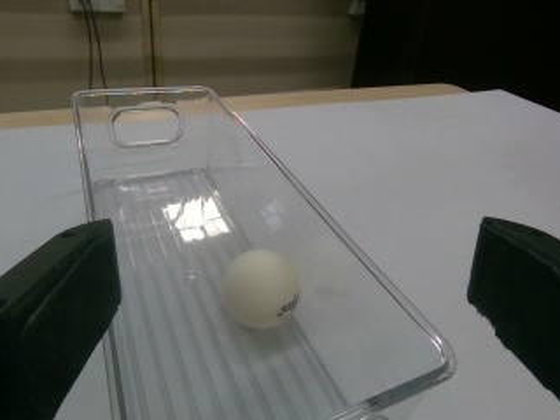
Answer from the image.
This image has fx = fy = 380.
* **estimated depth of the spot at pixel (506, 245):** 3.1 inches.
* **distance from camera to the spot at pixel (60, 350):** 2.5 inches.
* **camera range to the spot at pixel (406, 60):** 55.7 inches.
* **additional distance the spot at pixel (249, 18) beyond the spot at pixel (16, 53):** 12.8 inches.
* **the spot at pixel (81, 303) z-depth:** 2.7 inches.
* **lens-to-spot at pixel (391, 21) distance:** 53.0 inches.
